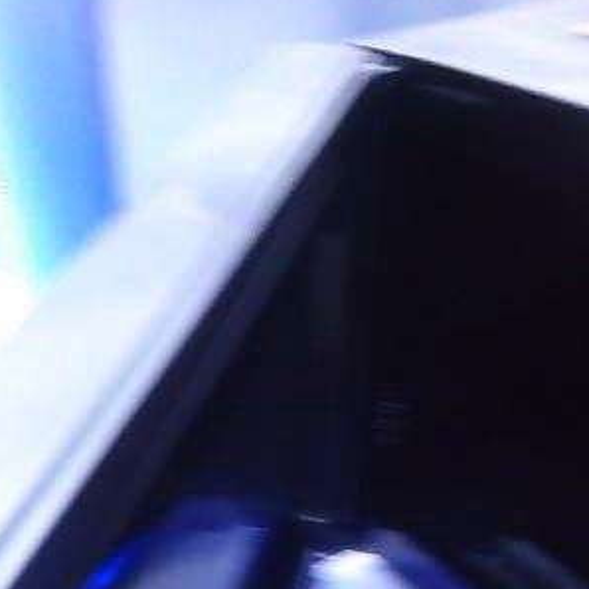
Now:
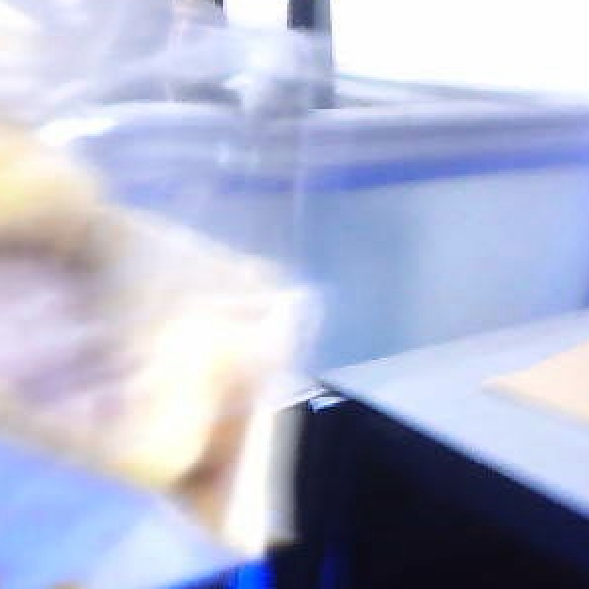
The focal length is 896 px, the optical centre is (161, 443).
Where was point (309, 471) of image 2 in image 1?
[350, 169]
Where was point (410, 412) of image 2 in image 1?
[481, 65]
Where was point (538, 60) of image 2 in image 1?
out of view
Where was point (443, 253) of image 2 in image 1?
out of view
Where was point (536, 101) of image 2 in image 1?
out of view
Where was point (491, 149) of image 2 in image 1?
out of view
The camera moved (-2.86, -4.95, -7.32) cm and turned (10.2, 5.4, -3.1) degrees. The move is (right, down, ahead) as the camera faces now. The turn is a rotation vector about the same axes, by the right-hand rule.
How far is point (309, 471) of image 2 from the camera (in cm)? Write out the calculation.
Same point in image 1: (350, 169)
Lens distortion: small
With the camera's turn undone = (350, 169) rotated by (-10.2, -5.4, 3.1) degrees = (268, 347)
Disparity in y = 347 - 471 = -124 px
Pixels from centre = 347 - 443 = -96 px
Depth = (focal length * move down - pixels from centre * move ahead) / disparity = (896 * (-4.95) - (-96) * (-7.32)) / (-124) = (-4435.2 - 702.72) / (-124) = -5137.92 / (-124) = 41.4 cm
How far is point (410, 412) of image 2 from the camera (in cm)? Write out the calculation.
Same point in image 1: (481, 65)
Lens distortion: small
With the camera's turn undone = (481, 65) rotated by (-10.2, -5.4, 3.1) degrees = (388, 263)
Disparity in y = 263 - 412 = -149 px
Pixels from centre = 263 - 443 = -180 px
Depth = (focal length * move down - pixels from centre * move ahead) / disparity = (896 * (-4.95) - (-180) * (-7.32)) / (-149) = (-4435.2 - 1317.6) / (-149) = -5752.8 / (-149) = 38.6 cm
